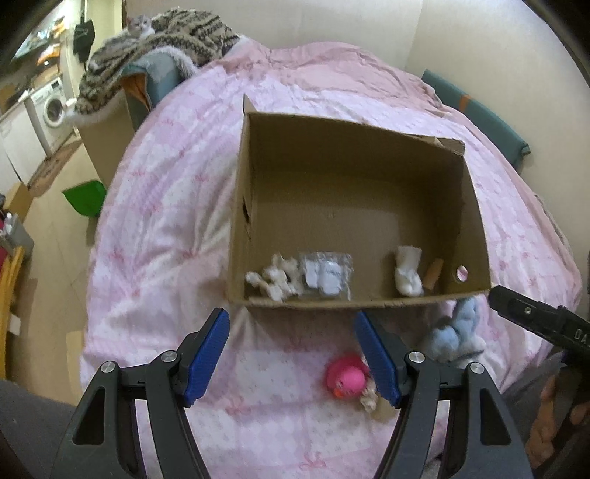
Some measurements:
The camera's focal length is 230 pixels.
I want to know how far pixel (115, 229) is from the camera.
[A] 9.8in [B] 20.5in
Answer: A
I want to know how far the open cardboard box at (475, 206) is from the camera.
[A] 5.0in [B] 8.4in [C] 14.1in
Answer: B
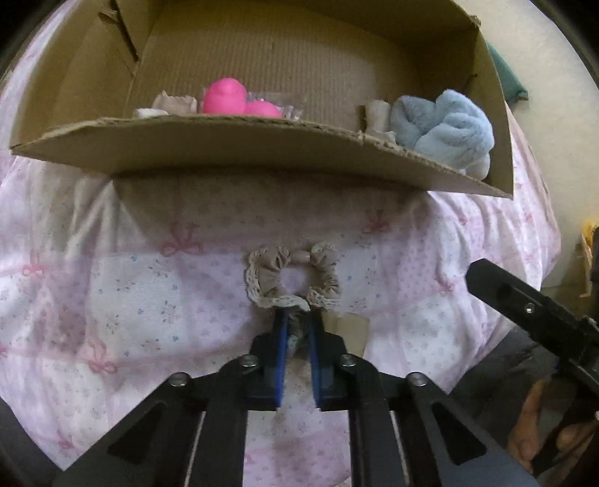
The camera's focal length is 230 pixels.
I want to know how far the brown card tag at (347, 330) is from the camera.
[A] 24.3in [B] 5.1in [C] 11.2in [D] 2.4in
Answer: B
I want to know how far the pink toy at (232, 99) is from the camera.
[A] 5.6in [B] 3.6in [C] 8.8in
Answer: B
